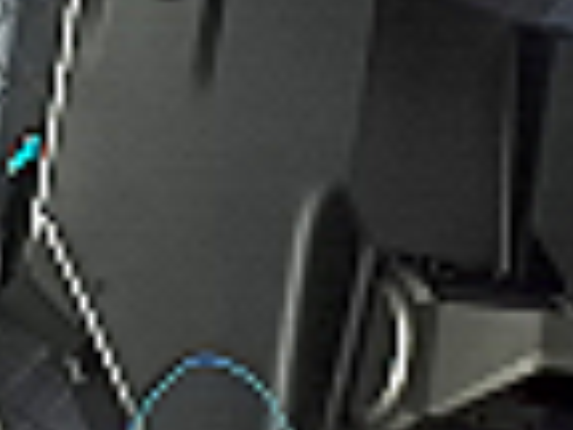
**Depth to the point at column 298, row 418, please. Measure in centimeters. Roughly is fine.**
51 cm.

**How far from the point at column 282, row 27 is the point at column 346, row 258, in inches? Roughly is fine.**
7 in.

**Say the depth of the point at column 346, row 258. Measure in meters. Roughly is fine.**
0.51 m.

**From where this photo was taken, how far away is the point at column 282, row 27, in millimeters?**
538 mm.

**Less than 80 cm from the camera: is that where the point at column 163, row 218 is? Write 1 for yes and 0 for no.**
1

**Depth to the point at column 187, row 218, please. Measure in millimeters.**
495 mm.

